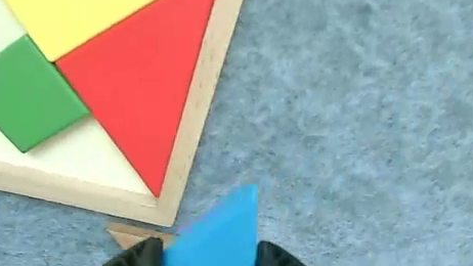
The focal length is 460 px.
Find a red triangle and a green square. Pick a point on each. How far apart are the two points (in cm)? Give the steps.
Red triangle: at (129, 75), depth ≈ 16.5 cm
Green square: at (18, 88), depth ≈ 16.8 cm
Difference in the image plane ≈ 4.1 cm
Depth difference = 16.8 − 16.5 = 0.3 cm
Distance = √(difference in the image plane² + depth difference²) = √(4.1² + 0.3²) = 4.1 cm
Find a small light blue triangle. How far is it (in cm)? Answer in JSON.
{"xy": [200, 249], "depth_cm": 12.1}
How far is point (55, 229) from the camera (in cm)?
21.4
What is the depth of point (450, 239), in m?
0.217
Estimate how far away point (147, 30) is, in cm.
15.7
